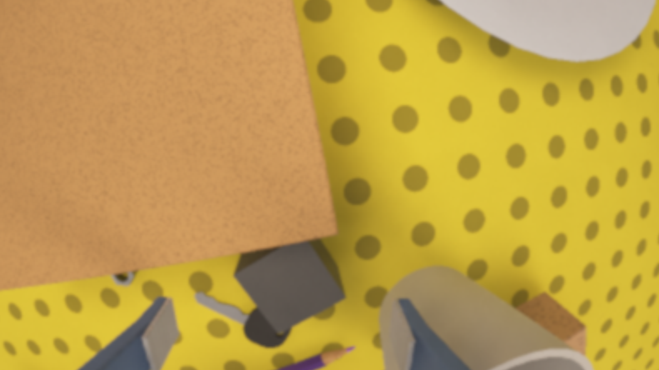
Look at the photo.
> What is the separation between the fingertips and the cube @ (291,282) in inches? Answer in a sentence.
The cube @ (291,282) is 1.2 inches away.
> Please report the distance between the fingertips and the cup. Give it in inches. Answer in a sentence.
The cup is 2.6 inches away.
> Give me the fingertip distance to the box @ (125,54). Give it in inches. Tell me briefly.
4.1 inches, roughly.
